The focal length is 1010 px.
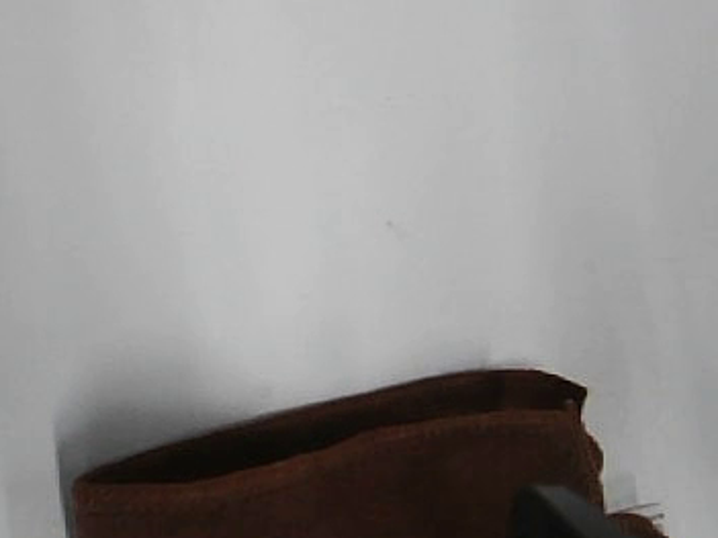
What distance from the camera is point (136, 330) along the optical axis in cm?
25.3

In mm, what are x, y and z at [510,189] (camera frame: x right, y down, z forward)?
(48, -26, 334)

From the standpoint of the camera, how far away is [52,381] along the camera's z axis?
9.42 inches

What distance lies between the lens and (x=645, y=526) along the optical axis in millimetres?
351

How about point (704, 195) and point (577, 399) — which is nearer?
point (577, 399)

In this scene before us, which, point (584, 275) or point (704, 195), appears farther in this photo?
point (704, 195)

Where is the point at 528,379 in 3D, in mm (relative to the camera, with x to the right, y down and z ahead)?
(53, 35, 327)

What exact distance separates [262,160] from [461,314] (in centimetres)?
8.1

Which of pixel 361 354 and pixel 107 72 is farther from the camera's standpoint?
pixel 361 354

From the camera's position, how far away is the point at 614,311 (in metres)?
0.35

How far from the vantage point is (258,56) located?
0.931 ft

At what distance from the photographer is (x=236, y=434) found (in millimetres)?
265

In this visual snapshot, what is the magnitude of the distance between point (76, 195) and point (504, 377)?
0.479 feet

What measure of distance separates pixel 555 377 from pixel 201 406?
0.13 m

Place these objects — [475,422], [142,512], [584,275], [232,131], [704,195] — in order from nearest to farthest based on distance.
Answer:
[142,512], [232,131], [475,422], [584,275], [704,195]

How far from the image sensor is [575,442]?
13.07 inches

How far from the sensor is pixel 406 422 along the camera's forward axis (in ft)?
0.98

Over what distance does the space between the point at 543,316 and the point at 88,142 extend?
160 millimetres

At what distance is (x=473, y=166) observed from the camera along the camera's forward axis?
0.33 m

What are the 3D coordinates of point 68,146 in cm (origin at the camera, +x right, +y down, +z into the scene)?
(-7.3, -3.1, 24.8)

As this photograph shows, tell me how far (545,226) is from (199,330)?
0.13m

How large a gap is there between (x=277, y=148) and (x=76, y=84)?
0.06 meters

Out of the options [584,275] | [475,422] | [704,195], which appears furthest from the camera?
[704,195]
